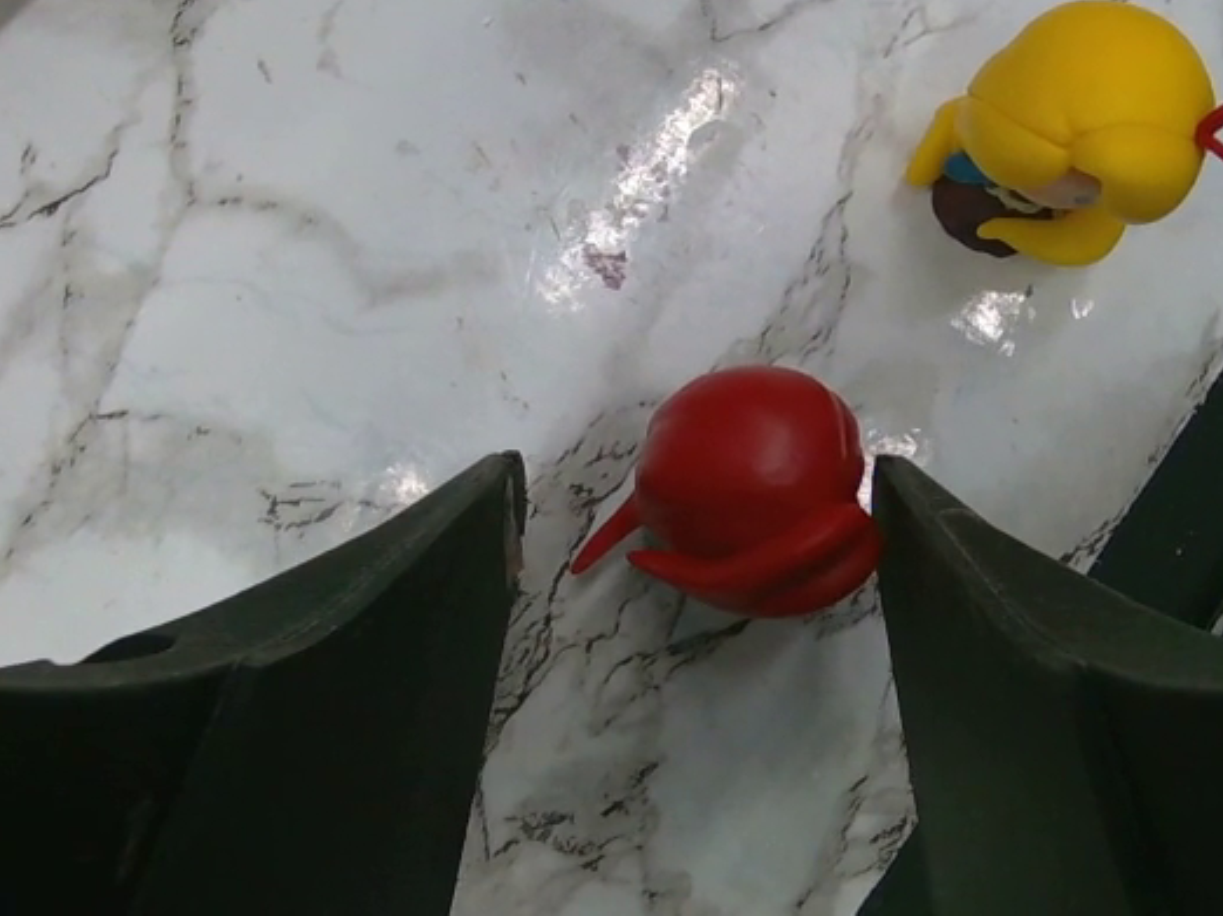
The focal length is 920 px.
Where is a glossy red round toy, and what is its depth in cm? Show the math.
Pixel: (753, 458)
Edges: (715, 604), (773, 368)
Apparent span = √((773 − 715)² + (604 − 368)²) = 243 px
True span ≈ 3.4 cm
Depth = focal length × true span ÷ apparent span = 920 × 3.4 ÷ 243 = 12.9 cm
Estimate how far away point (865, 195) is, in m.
0.18
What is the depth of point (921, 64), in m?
0.18
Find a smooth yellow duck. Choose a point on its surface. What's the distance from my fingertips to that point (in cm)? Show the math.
Where the fingertips would meet: at (695, 481), depth ≈ 14.9 cm
Smooth yellow duck: at (1074, 141), depth ≈ 13.1 cm
Ahead = object depth − fingertip depth = 13.1 − 14.9 = -1.8 cm
Right of the fingertips ≈ 5.5 cm
Down from the fingertips ≈ -5.1 cm
Straight-line distance = √(ahead² + right² + down²) = √((-1.8)² + 5.5² + (-5.1)²) = 7.7 cm
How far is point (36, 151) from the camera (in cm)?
16.0
